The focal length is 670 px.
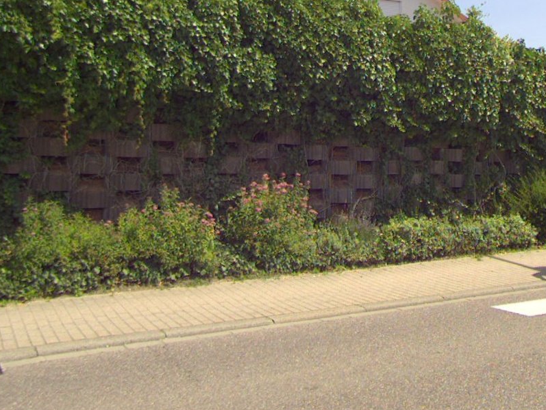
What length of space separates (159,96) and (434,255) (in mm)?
4147

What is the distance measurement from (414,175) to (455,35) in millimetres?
2184

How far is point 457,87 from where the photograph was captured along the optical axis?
32.9 feet

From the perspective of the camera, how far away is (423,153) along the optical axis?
10.7 metres

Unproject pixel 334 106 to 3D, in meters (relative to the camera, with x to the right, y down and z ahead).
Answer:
(0.90, -1.38, 9.68)

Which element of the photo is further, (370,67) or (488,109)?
(488,109)

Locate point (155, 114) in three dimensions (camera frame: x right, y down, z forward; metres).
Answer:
(-1.51, -1.12, 8.73)

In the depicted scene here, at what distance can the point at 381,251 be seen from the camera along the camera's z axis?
891cm

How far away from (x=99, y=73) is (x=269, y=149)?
106 inches

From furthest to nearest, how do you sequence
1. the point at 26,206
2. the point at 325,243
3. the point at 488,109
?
the point at 488,109
the point at 325,243
the point at 26,206

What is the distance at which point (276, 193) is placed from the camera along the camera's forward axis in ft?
27.9

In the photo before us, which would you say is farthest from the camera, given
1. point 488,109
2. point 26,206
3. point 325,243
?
point 488,109

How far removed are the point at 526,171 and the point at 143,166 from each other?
21.4ft

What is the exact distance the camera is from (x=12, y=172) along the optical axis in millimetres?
7981

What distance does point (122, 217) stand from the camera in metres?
7.62

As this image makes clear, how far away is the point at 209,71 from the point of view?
837cm

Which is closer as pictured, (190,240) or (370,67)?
(190,240)

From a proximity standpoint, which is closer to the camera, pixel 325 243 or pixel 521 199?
pixel 325 243

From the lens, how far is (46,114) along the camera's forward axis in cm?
812

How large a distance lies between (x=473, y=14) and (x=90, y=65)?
6.21 m

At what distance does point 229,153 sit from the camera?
360 inches

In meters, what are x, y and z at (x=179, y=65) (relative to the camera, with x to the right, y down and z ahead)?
(-1.13, -1.63, 8.13)

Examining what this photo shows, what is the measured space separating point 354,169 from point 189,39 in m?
3.25
